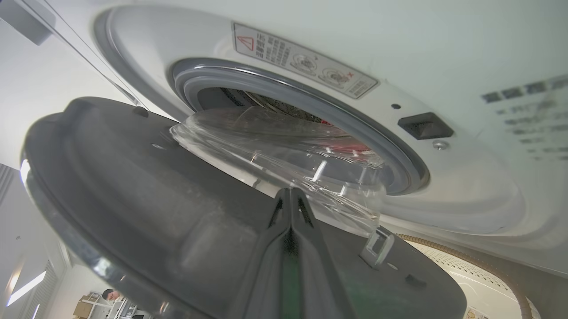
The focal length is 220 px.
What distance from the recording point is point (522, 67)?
73 millimetres

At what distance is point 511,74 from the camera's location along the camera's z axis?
0.075m

